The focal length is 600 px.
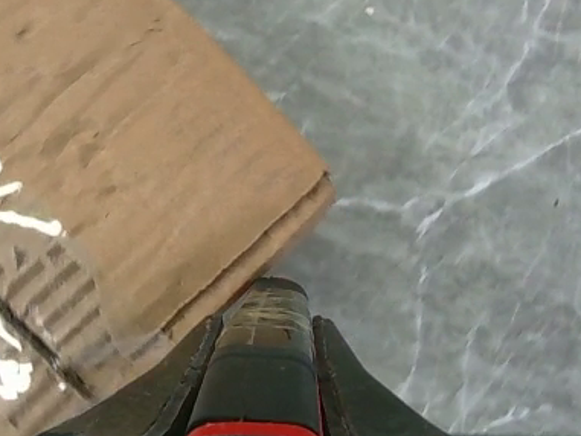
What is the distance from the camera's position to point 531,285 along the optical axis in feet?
1.233

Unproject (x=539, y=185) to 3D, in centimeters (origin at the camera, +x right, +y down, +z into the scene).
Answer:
(15.9, -2.1, 38.6)

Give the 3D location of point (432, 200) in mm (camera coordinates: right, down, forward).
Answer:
(88, -10, 376)

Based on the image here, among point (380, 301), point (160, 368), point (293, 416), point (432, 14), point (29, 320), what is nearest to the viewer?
point (293, 416)

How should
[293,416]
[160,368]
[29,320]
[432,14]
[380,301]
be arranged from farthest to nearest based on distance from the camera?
[432,14] → [380,301] → [29,320] → [160,368] → [293,416]

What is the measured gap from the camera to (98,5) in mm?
172

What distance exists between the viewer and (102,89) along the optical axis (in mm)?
168

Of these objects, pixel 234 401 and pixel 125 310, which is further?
pixel 125 310

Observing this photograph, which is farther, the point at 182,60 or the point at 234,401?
the point at 182,60

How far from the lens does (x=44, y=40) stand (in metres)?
0.168

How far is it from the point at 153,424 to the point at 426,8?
0.367 metres

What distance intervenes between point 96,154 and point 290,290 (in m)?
0.065

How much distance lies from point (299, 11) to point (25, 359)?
29.2cm

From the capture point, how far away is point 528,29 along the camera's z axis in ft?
1.311

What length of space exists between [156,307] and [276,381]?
0.076m

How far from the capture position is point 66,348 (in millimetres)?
156

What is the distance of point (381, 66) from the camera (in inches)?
15.12

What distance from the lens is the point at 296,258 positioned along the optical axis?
36.0 cm

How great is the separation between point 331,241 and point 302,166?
7.67 inches

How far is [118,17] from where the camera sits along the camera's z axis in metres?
0.173

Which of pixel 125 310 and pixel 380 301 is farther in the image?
pixel 380 301

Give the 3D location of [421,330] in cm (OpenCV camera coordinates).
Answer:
(8.0, 6.9, 36.3)

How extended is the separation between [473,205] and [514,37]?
0.115m
